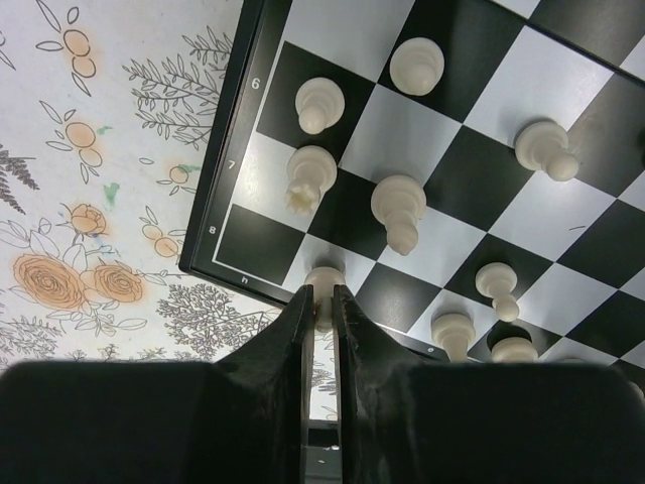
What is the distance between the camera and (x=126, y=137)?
0.535 ft

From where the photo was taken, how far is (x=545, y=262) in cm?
15.7

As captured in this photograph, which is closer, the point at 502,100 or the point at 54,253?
the point at 502,100

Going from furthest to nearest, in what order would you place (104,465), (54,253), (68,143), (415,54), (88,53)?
(54,253) → (68,143) → (88,53) → (415,54) → (104,465)

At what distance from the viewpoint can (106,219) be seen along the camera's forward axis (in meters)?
0.19

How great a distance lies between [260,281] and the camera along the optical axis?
0.18 m

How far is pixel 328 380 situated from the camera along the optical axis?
0.24 m

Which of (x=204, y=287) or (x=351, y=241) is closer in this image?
(x=351, y=241)

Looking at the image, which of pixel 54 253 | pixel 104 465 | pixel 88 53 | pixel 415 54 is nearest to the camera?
pixel 104 465

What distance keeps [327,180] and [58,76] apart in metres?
0.11

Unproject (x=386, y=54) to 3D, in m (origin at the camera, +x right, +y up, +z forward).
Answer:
(0.018, 0.059, 0.120)

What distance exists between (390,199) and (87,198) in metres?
0.14

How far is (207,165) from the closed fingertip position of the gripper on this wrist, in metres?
0.07

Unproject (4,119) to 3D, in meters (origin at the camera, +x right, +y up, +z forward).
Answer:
(-0.135, 0.053, 0.164)

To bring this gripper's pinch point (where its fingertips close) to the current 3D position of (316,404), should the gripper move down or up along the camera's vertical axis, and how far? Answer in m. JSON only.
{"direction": "down", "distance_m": 0.083}

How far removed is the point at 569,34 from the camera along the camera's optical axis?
0.11m

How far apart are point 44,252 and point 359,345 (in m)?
0.19

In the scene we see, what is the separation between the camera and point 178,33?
0.14 m

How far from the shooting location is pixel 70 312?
0.23m

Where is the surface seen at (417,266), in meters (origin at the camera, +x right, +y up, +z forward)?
(0.038, -0.008, 0.164)

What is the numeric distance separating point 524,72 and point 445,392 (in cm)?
11.7

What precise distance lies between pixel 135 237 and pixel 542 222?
180 mm

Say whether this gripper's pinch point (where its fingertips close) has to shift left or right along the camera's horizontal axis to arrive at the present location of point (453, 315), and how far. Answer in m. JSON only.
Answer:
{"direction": "right", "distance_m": 0.058}

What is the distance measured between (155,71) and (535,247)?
16.0 centimetres

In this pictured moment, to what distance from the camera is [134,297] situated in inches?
8.53

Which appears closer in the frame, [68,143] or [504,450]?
[504,450]

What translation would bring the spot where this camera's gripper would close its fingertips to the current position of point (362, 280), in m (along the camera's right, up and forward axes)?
(0.017, 0.004, 0.022)
